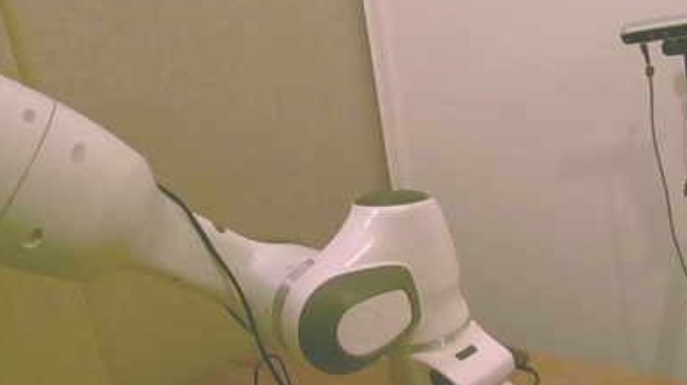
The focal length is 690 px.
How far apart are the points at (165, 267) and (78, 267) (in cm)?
13.0
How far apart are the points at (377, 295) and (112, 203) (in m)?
0.209
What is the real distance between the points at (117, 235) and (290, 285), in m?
0.156
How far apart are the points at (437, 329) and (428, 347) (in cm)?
1.8
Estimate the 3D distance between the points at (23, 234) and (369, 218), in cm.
25.7
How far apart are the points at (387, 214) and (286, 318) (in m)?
0.119
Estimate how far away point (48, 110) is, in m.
0.417
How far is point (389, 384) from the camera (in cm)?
73.1
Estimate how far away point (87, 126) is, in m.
0.431
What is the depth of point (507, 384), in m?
0.615
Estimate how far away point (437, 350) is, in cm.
61.8
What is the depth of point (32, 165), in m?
0.403
